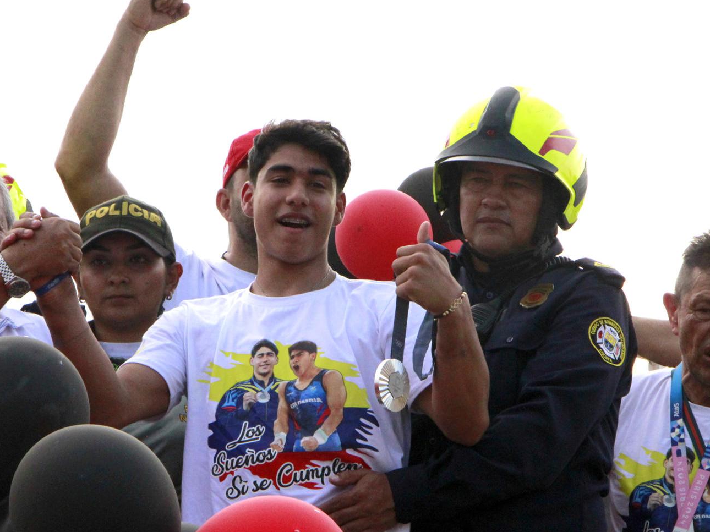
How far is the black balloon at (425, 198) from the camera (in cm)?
1143.0
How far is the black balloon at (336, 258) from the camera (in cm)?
1123.4
